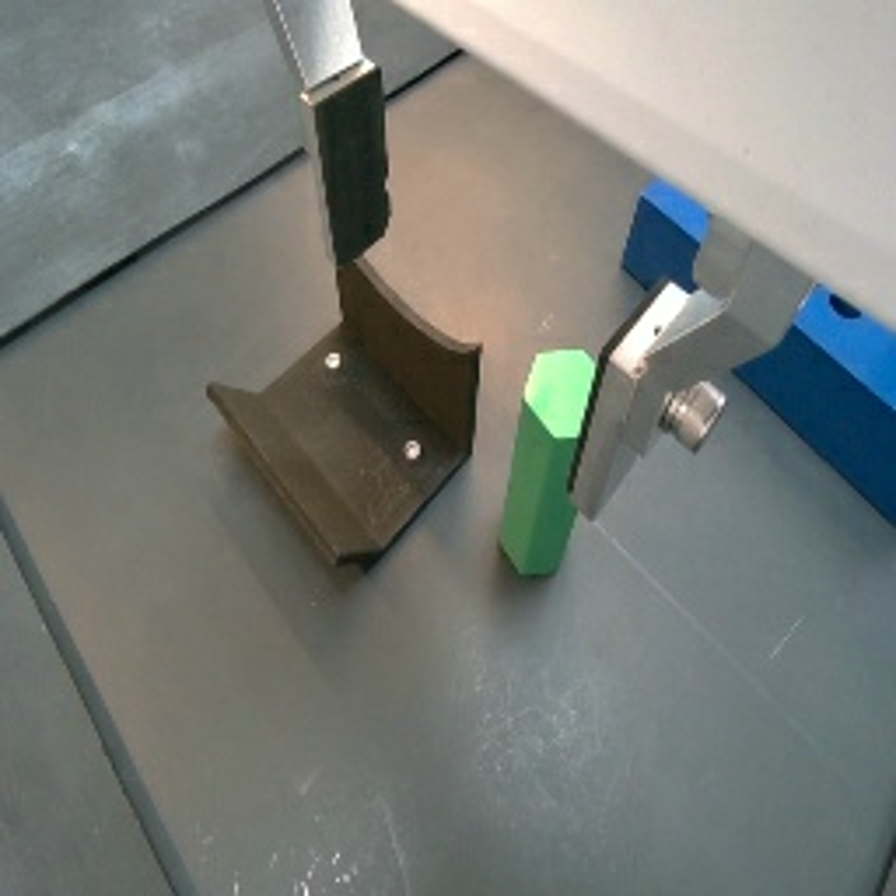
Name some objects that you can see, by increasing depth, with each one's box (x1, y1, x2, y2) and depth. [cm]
- green hexagonal prism: [500, 350, 595, 574], 26.4 cm
- blue block: [623, 182, 896, 522], 32.1 cm

